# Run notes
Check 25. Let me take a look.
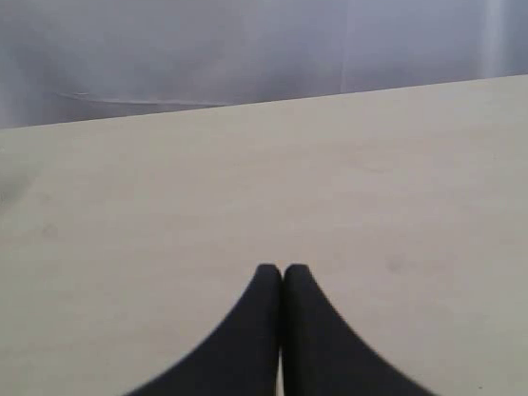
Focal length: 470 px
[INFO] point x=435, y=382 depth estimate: 289mm
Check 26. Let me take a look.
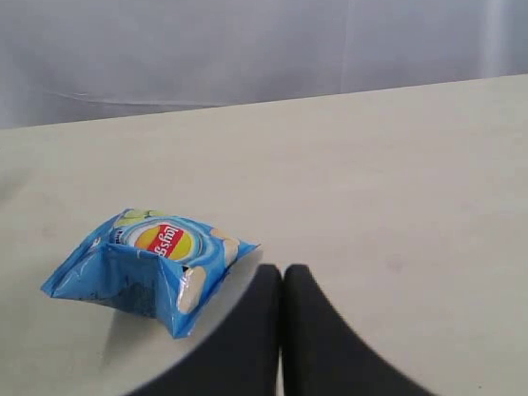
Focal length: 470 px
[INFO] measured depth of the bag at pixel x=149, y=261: 311mm
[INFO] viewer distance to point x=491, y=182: 443mm
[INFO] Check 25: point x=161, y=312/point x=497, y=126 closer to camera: Point x=161, y=312
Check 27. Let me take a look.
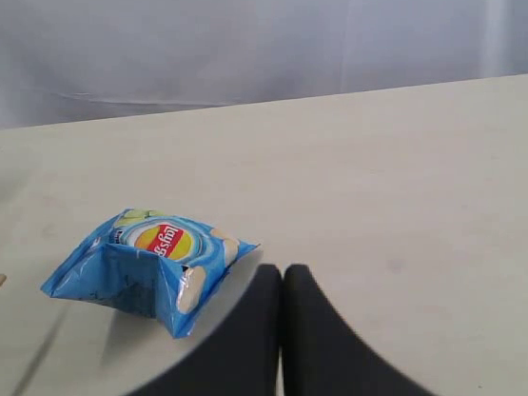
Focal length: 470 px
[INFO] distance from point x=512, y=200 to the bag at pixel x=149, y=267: 326mm
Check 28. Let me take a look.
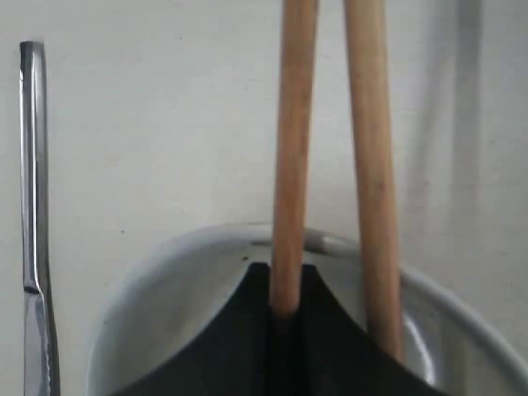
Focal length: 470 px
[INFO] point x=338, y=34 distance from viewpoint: 160mm
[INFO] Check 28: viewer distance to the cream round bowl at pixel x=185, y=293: 172mm
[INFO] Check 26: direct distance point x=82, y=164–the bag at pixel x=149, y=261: 316mm
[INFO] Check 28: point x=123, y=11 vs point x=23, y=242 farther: Point x=23, y=242
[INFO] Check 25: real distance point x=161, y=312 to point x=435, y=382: 198mm
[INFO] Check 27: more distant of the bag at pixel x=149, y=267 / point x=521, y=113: Point x=521, y=113
